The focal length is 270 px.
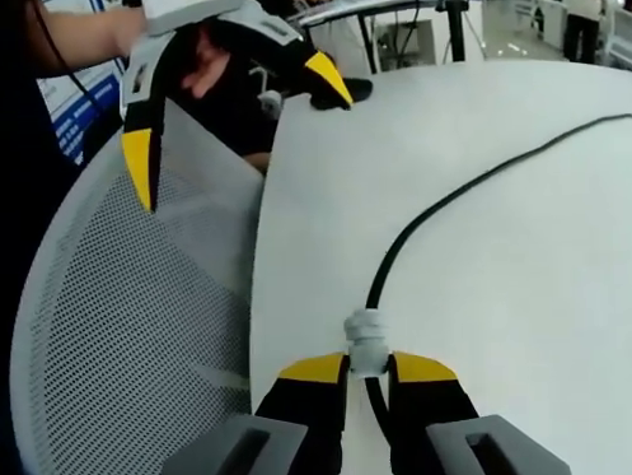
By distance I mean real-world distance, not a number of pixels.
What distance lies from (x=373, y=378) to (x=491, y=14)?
5.325 metres

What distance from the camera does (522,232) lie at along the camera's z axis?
16.9cm

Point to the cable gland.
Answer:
(368, 336)

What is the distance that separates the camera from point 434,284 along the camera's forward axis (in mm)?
176

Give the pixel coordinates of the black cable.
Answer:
(469, 186)

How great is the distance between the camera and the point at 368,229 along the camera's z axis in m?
0.223

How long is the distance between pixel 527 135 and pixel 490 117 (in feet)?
0.184

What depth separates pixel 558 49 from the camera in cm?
167.8

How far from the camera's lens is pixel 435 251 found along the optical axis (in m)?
0.190

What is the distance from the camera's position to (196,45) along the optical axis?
0.554ft

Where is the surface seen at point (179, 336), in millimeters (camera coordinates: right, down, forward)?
(-117, 83, 195)

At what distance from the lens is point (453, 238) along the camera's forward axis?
7.50 inches

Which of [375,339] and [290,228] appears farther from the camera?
[290,228]

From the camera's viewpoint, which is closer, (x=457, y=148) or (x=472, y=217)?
(x=472, y=217)

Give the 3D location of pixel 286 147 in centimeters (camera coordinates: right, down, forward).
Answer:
(-4.2, -12.0, 34.7)

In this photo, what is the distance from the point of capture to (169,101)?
24.2 centimetres

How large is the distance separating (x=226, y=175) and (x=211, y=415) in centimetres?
24.4

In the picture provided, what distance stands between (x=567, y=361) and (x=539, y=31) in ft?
14.563

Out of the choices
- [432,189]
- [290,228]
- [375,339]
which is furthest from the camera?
[290,228]
